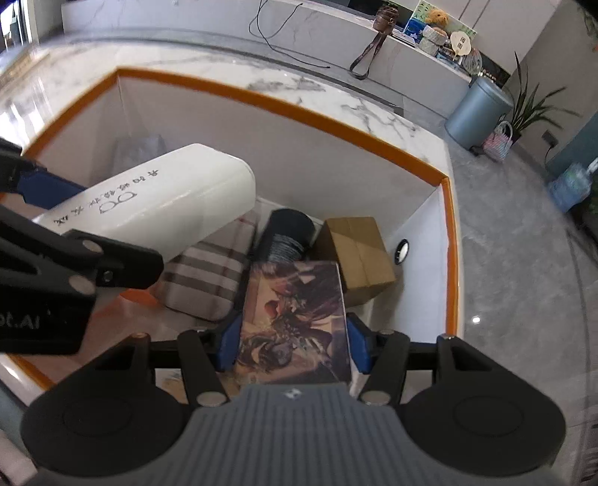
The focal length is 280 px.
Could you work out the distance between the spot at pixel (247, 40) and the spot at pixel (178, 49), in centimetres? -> 122.9
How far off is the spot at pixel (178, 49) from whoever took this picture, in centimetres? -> 39.7
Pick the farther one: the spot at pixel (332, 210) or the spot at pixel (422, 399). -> spot at pixel (332, 210)
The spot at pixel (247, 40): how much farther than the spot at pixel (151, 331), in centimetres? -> 108.7
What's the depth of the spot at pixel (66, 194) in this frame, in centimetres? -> 10.8
